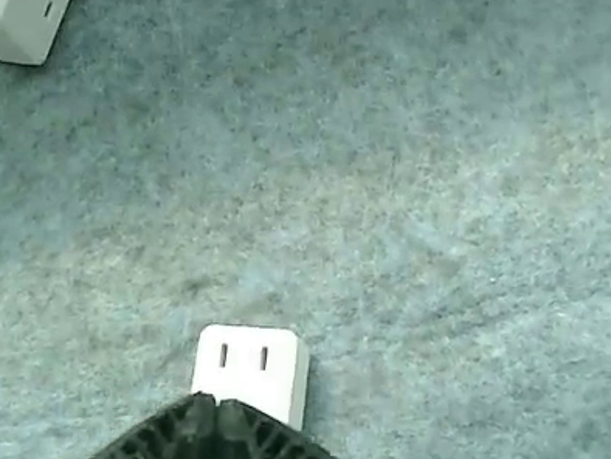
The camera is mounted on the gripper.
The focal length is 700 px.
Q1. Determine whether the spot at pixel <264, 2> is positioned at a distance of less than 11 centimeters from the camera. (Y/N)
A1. N

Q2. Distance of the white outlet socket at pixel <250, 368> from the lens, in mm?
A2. 194 millimeters

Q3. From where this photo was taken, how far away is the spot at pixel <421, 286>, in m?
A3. 0.218 meters

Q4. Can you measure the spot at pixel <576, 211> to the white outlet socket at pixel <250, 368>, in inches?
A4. 4.4 inches

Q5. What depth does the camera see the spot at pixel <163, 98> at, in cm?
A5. 25.4 centimeters

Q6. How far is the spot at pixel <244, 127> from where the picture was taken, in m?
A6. 0.246 meters

